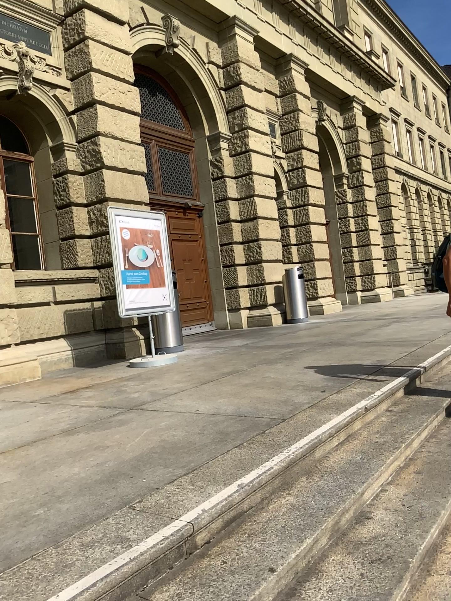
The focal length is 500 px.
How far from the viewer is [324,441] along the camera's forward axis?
2.95 meters

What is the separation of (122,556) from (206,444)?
1163 millimetres

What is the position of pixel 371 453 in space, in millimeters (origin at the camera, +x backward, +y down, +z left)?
(-2787, 884, -814)

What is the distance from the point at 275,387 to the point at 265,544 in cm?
211

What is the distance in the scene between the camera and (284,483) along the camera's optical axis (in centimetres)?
247

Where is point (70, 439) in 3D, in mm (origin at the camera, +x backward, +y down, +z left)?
(-3197, 924, 980)

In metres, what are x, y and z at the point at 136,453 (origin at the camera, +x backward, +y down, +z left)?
(-2.73, 0.87, 0.48)

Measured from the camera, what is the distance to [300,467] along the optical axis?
2.66 metres

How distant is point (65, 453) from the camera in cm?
291

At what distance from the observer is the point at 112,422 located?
345 centimetres

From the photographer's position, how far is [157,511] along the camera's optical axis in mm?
1972

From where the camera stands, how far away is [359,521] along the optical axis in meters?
2.29

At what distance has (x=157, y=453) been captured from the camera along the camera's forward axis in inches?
106

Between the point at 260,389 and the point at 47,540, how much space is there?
91.5 inches

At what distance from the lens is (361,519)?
231cm
